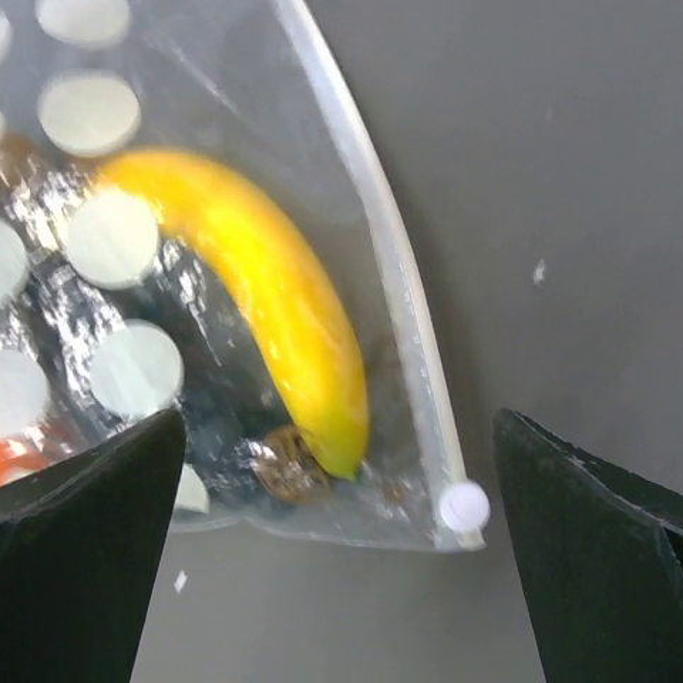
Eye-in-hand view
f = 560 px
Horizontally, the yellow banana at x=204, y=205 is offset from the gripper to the left.
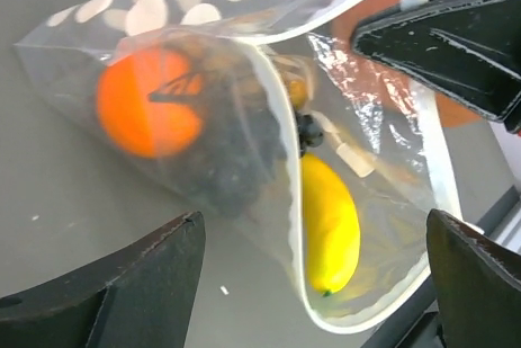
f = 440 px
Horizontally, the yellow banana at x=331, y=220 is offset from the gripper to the right.
